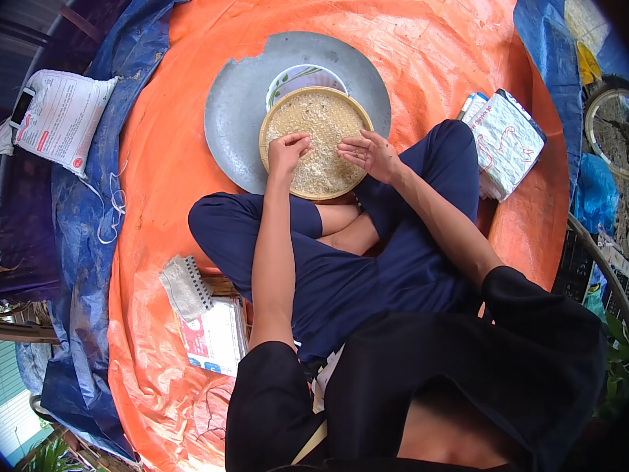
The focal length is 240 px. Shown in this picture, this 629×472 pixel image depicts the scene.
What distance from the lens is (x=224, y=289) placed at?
64.1cm

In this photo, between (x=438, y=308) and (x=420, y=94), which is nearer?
(x=438, y=308)

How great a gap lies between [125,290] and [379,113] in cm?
107.3

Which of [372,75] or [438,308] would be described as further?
[372,75]

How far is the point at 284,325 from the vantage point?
352 millimetres

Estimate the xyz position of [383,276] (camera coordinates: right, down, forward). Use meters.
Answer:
(0.122, 0.071, 0.415)

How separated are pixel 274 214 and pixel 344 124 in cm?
28.7

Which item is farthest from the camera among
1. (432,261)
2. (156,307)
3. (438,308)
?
(156,307)

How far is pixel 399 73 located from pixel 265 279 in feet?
2.108

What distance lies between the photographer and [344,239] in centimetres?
54.2

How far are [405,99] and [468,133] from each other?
21.6cm

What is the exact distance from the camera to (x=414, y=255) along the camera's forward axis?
423mm

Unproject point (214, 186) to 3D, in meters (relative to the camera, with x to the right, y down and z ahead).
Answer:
(-0.277, -0.137, 0.620)

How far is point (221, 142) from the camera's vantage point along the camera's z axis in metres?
0.579

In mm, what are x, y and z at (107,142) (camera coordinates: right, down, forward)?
(-765, -342, 598)

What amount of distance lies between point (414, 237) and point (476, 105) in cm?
46.5

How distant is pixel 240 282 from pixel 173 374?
67.1 centimetres

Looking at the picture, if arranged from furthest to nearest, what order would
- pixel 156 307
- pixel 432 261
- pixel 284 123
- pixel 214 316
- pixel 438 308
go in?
pixel 156 307 > pixel 214 316 > pixel 284 123 > pixel 432 261 > pixel 438 308

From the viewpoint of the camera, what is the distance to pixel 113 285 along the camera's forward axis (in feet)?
2.162

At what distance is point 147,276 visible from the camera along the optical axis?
0.636 metres

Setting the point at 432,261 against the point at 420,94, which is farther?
the point at 420,94

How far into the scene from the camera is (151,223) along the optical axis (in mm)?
637

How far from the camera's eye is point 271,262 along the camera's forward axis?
40.0 cm
